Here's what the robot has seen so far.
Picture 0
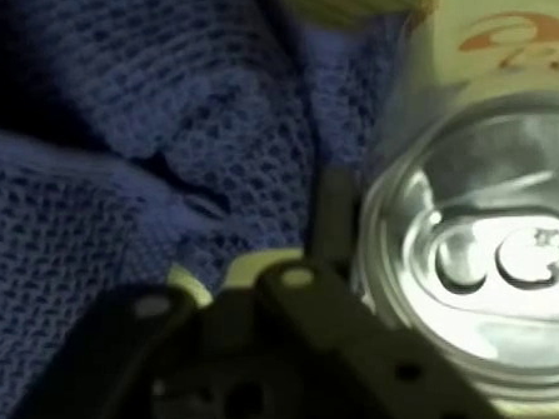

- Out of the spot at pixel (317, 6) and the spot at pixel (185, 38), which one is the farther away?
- the spot at pixel (317, 6)
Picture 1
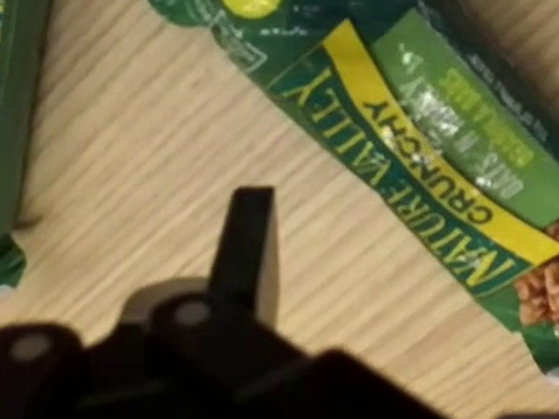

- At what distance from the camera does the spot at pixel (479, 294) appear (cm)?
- 20.1 cm
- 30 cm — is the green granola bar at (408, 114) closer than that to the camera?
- yes
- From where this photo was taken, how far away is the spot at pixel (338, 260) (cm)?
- 22.7 cm
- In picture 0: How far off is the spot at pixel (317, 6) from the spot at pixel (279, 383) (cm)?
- 13.6 cm
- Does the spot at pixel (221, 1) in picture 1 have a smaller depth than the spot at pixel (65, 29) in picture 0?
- yes
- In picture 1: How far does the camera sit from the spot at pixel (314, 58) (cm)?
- 18.0 cm
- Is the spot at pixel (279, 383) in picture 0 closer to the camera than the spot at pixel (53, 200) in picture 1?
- yes
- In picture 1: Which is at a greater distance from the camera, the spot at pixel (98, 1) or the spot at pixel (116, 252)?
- the spot at pixel (116, 252)
